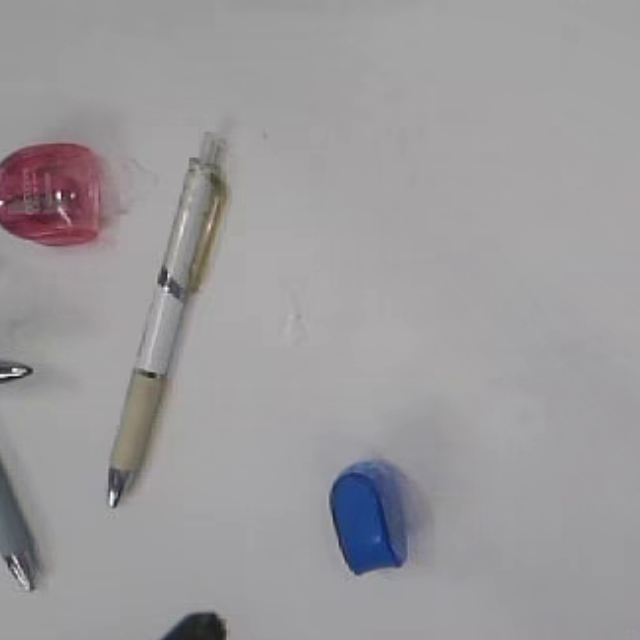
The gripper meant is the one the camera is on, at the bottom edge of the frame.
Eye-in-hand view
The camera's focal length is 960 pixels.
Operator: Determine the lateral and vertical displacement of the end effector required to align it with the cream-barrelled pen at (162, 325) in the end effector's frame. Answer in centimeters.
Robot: left by 9.8, then down by 4.3
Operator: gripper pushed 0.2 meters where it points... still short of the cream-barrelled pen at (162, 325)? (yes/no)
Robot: yes
